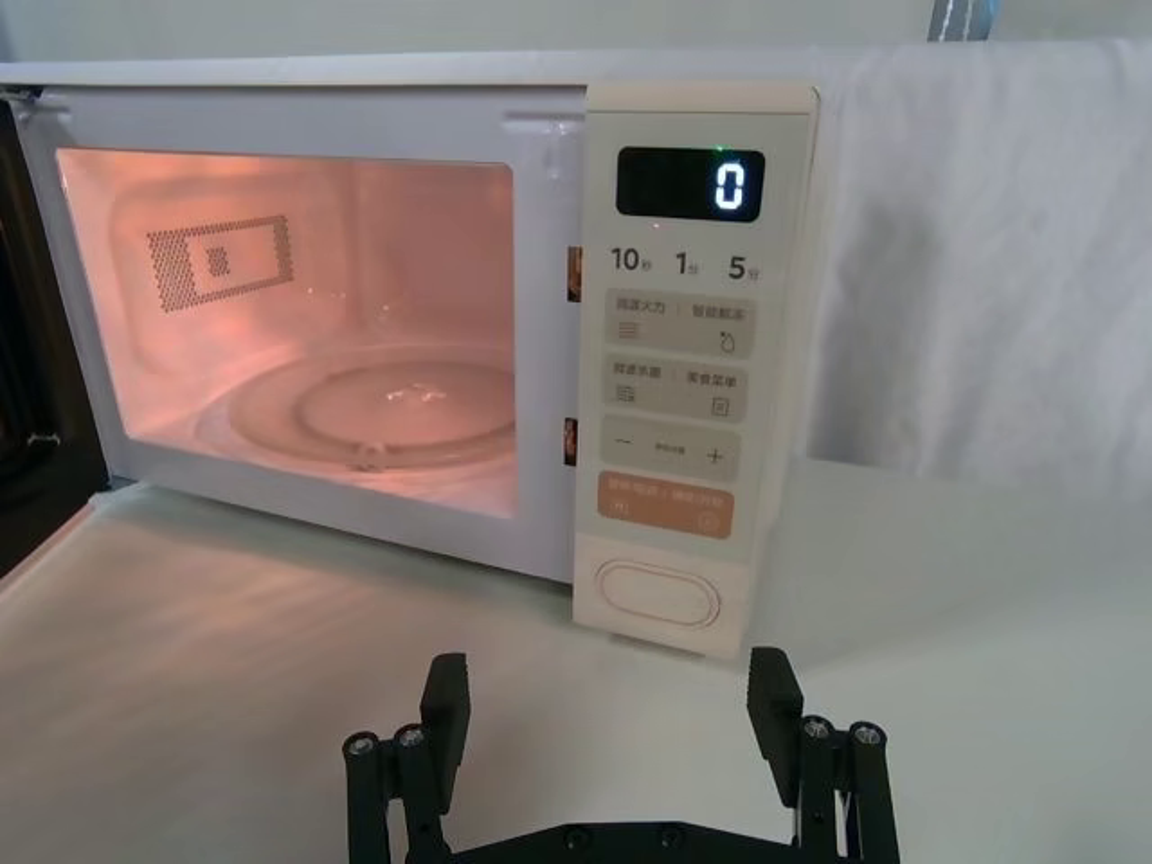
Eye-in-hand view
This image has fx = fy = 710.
<question>The cream pill-shaped button: how long in meters? No need to be exact. Tell me briefly.</question>
<answer>Roughly 0.06 m.</answer>
<question>Measure longest side of the display at (713,184). Answer in meters. No need to be exact. Answer in a sentence.</question>
<answer>My estimate is 0.05 m.</answer>
<question>i wonder if the display at (713,184) is wider than 0.05 m
Yes or no?</question>
<answer>no</answer>
<question>Of the display at (713,184) and the cream pill-shaped button, which sits deeper in the scene? Answer in a sentence.</question>
<answer>That's the cream pill-shaped button.</answer>
